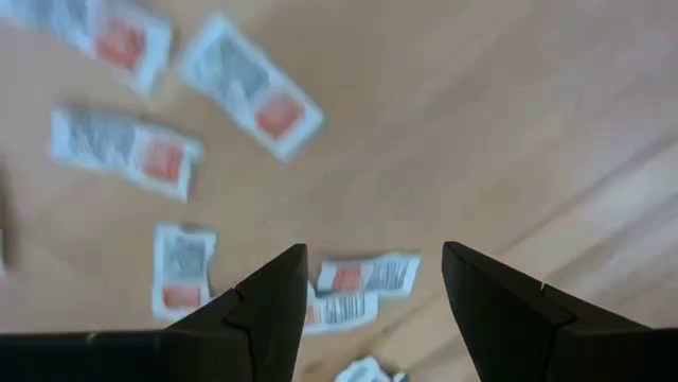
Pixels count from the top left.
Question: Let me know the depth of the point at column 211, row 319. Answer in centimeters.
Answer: 6.0 centimeters.

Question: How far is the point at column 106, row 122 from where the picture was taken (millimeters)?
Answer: 149 millimeters.

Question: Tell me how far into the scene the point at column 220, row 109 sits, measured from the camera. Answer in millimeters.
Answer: 155 millimeters.

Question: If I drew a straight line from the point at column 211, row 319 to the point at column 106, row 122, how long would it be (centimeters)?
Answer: 13.1 centimeters.

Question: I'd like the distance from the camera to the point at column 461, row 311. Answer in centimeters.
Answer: 9.2 centimeters.

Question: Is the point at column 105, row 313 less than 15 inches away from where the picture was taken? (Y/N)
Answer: Y.

